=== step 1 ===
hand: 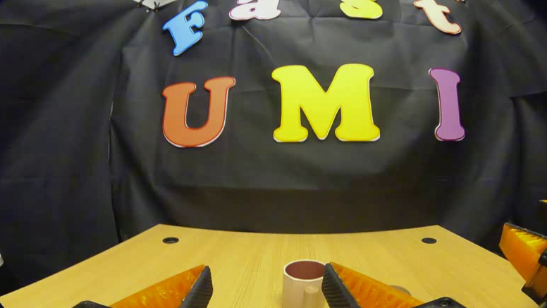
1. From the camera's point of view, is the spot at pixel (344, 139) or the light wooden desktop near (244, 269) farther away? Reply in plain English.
Between the light wooden desktop near (244, 269) and the spot at pixel (344, 139), the greater distance from the camera belongs to the spot at pixel (344, 139).
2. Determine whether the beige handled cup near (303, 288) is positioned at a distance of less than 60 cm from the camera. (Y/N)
Y
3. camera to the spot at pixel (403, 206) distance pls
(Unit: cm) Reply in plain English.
From the lens, the spot at pixel (403, 206) is about 63 cm away.
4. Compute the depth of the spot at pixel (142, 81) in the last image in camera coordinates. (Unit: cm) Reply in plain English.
From the look of it, the spot at pixel (142, 81) in the last image is 76 cm from the camera.
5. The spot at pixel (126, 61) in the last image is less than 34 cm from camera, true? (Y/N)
N
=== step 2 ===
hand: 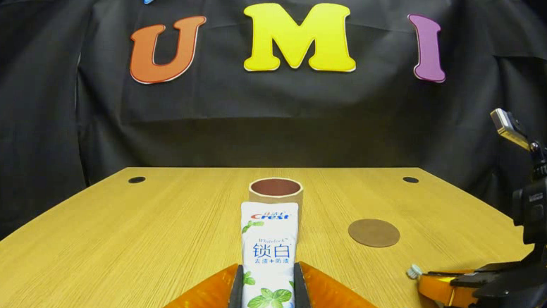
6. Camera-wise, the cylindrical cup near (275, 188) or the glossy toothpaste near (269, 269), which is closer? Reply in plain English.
Of the cylindrical cup near (275, 188) and the glossy toothpaste near (269, 269), nearest the camera position is the glossy toothpaste.
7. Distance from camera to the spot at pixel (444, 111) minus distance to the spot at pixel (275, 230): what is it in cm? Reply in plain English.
Depth-wise, the spot at pixel (444, 111) exceeds the spot at pixel (275, 230) by 48 cm.
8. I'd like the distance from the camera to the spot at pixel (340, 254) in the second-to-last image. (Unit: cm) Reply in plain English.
The range from the camera to the spot at pixel (340, 254) in the second-to-last image is 50 cm.
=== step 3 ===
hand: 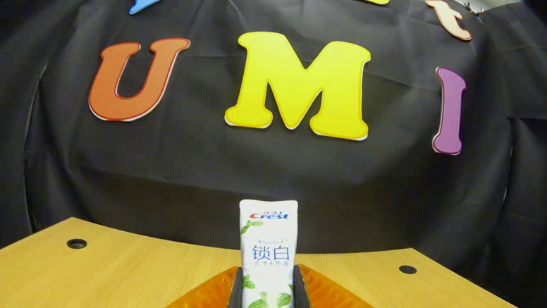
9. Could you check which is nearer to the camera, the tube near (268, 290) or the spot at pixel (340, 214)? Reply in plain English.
Out of the tube near (268, 290) and the spot at pixel (340, 214), closest to the camera is the tube near (268, 290).
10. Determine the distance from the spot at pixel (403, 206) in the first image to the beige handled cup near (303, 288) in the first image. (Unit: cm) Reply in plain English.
Going straight from the spot at pixel (403, 206) in the first image to the beige handled cup near (303, 288) in the first image covers 54 cm.
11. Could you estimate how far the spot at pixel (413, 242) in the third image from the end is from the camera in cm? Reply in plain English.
The spot at pixel (413, 242) in the third image from the end appears at a camera distance of 52 cm.
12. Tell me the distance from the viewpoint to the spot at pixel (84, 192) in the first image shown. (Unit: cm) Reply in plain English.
The camera is separated from the spot at pixel (84, 192) in the first image shown by 58 cm.
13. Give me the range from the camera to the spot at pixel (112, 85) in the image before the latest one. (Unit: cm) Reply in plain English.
In camera coordinates, the spot at pixel (112, 85) in the image before the latest one has a depth of 62 cm.
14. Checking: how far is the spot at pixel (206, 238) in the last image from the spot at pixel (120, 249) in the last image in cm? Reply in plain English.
The distance from the spot at pixel (206, 238) in the last image to the spot at pixel (120, 249) in the last image is 21 cm.
